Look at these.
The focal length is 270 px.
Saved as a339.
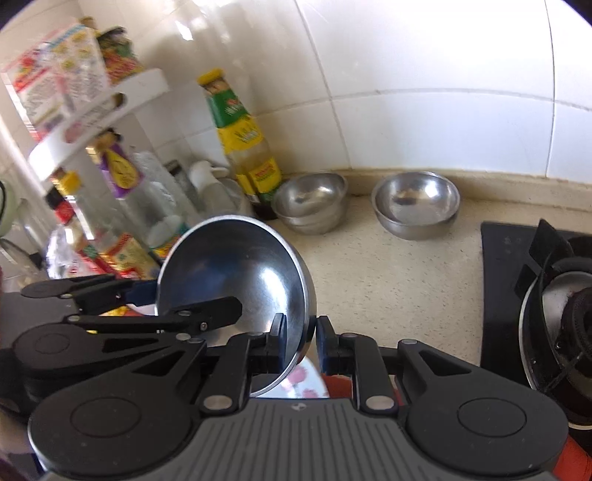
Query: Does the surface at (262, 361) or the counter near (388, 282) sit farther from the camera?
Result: counter near (388, 282)
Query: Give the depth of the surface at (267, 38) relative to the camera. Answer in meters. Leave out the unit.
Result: 0.300
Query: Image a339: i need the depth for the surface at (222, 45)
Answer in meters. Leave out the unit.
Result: 0.324
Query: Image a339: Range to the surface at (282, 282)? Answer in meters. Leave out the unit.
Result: 0.168
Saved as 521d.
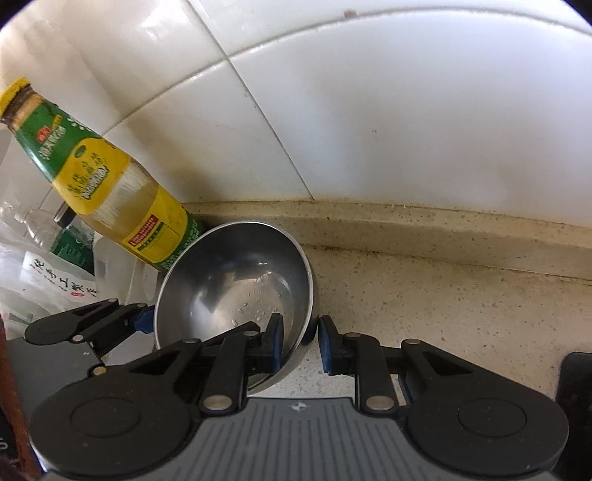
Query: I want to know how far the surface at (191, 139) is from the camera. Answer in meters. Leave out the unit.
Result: 0.188
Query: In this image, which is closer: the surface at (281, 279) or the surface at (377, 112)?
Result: surface at (377, 112)
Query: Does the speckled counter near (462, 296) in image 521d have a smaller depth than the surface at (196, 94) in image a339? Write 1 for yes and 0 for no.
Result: 1
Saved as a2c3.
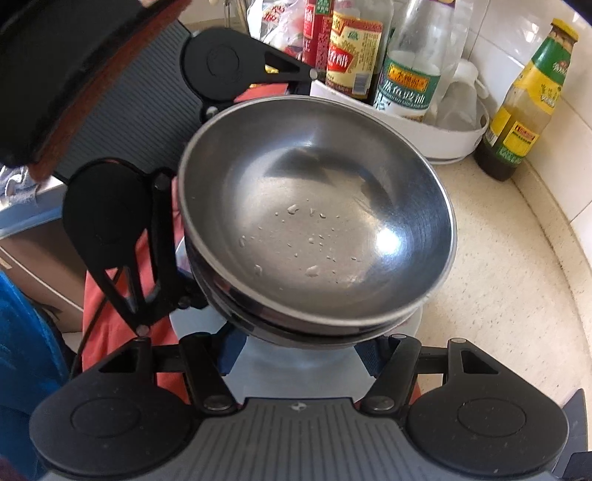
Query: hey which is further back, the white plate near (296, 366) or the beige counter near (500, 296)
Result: beige counter
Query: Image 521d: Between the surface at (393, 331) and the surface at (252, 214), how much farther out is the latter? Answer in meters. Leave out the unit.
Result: 0.057
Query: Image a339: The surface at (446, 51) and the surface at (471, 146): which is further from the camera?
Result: surface at (471, 146)
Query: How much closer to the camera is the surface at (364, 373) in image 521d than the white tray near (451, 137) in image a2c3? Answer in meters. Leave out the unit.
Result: 0.191
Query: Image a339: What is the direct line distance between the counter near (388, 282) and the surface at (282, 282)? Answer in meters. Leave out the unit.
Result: 0.190
